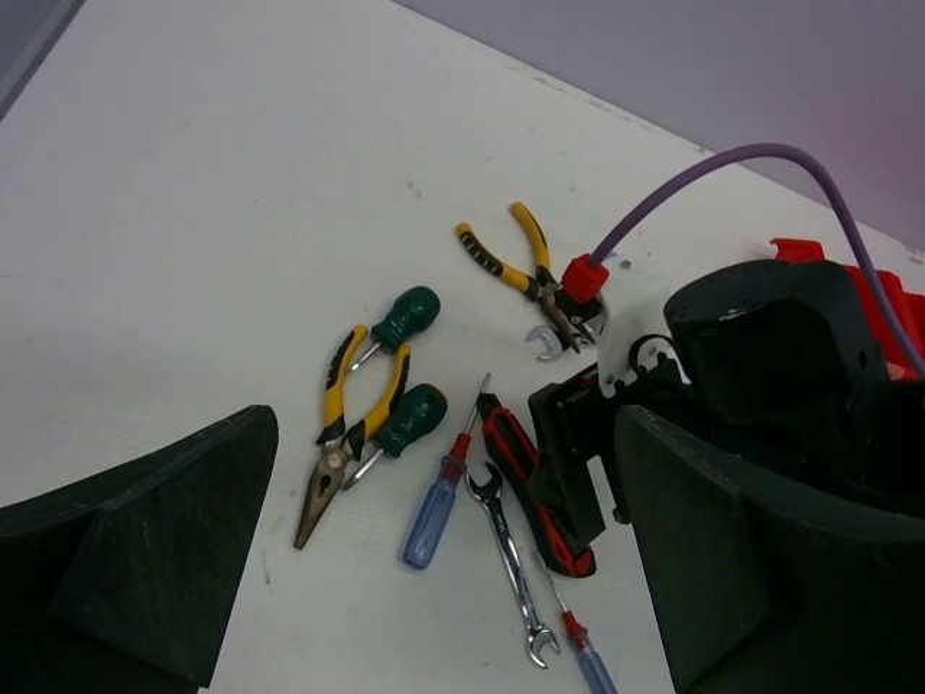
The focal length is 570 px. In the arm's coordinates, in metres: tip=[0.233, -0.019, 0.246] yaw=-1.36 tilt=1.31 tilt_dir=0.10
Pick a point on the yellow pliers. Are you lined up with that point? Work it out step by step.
Yellow pliers: at (344, 434)
Where the gripper would land, going straight down: (315, 525)
Offset right in the image ≈ 0.014 m
Offset up in the image ≈ 0.061 m
Image right, in the arm's axes = (cos(yaw), sin(yaw)) = (cos(-1.36), sin(-1.36)) = (0.209, -0.978)
Image up, in the arm's axes = (-sin(yaw), cos(yaw)) = (0.978, 0.209)
Move = offset right × image right + offset up × image up = 0.014 × (0.209, -0.978) + 0.061 × (0.978, 0.209) = (0.063, -0.001) m
Target = tip + move = (0.233, -0.019) + (0.063, -0.001) = (0.296, -0.020) m
Length of the move = √(0.063² + (-0.001)²) = 0.063 m
Lined up (within 0.02 m)? 0.063 ≥ 0.02, so no
